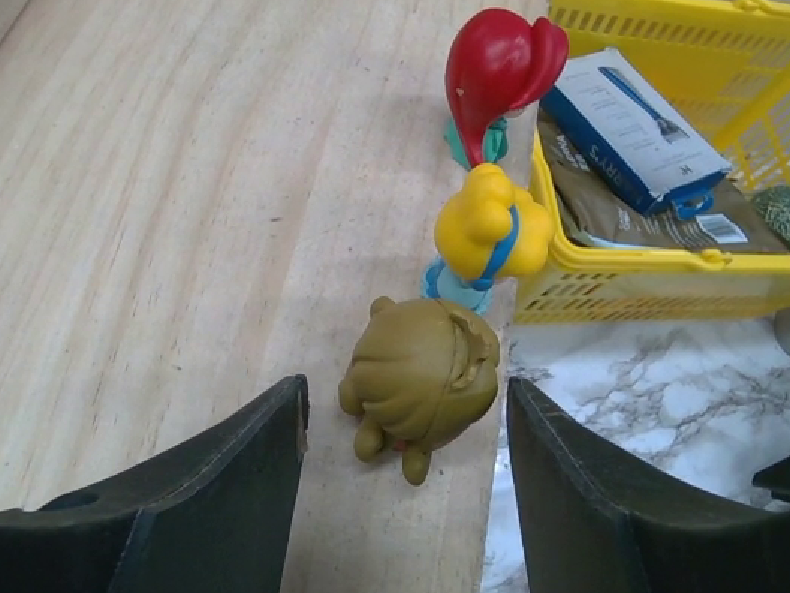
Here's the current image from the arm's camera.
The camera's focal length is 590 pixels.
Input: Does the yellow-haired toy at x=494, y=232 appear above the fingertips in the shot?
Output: yes
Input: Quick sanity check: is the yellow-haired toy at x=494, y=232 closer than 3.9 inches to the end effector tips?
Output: yes
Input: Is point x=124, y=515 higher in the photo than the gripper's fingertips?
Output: no
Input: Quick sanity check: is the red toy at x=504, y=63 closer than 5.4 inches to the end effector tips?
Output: yes
